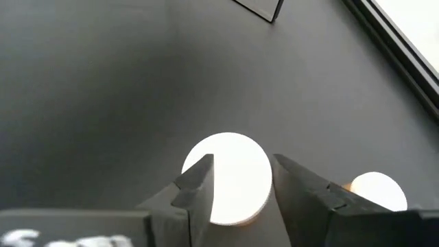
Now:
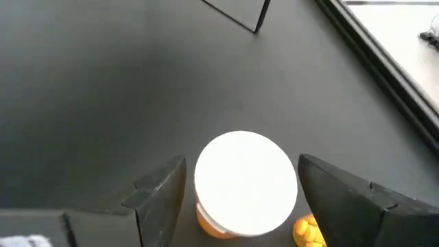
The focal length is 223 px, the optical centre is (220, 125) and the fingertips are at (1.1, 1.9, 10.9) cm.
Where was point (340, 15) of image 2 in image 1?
[359, 1]
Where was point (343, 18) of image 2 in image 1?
[362, 3]
